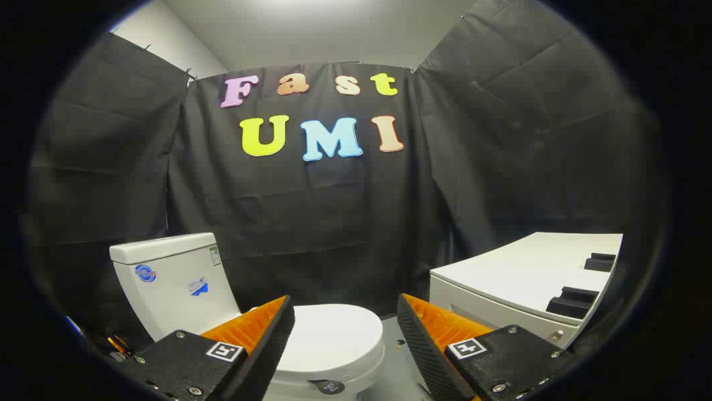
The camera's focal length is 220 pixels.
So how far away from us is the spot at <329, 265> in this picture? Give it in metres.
1.158 meters.
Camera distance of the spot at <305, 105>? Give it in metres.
1.274 meters.
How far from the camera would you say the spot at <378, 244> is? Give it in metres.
1.245 meters.
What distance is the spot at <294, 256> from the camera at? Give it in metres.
1.120 meters.
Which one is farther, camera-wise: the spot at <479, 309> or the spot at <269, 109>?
The spot at <269, 109>.
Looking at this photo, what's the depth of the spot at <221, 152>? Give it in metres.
1.095 meters.
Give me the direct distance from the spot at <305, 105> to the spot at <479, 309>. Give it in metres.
1.454 meters.
